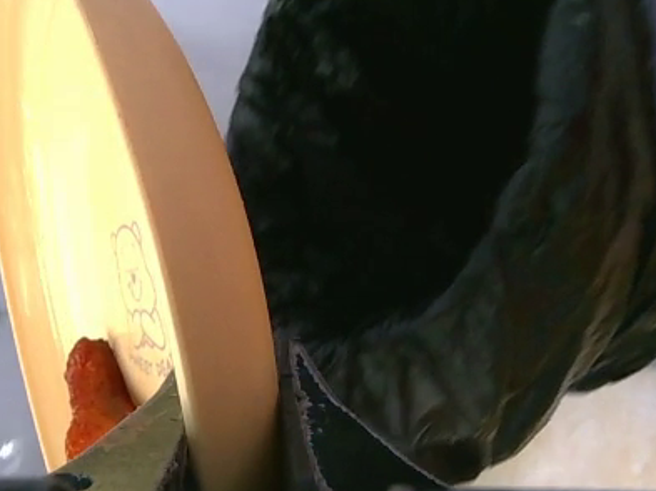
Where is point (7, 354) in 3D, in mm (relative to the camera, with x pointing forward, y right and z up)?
(683, -351, -120)

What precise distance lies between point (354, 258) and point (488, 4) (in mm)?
167

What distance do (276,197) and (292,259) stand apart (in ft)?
0.139

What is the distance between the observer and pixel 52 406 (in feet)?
0.778

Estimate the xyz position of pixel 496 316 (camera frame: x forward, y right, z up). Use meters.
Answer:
(0.227, 0.057, -0.024)

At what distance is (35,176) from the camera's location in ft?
0.757

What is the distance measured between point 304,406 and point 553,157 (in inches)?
5.43

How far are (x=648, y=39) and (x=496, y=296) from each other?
0.331 ft

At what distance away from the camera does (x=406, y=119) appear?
43.5 centimetres

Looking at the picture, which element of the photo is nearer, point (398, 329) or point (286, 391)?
point (286, 391)

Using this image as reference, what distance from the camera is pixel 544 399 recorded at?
0.263 metres

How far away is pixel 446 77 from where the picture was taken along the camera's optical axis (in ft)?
1.417

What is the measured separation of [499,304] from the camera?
0.224 meters

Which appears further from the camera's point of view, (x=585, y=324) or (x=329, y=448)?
(x=585, y=324)

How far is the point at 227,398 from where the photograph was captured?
9.1cm

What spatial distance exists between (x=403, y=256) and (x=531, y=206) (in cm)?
19.1

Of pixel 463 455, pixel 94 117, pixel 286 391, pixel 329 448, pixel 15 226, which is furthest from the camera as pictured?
pixel 463 455

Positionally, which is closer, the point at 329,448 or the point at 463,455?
the point at 329,448

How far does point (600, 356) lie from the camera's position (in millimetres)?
296

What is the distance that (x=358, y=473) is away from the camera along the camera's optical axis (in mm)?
77

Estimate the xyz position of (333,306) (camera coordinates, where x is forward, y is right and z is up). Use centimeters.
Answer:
(35.1, 0.2, -3.3)

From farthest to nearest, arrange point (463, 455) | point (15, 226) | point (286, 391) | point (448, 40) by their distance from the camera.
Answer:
point (448, 40) → point (463, 455) → point (15, 226) → point (286, 391)

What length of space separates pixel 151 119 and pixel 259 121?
0.315m
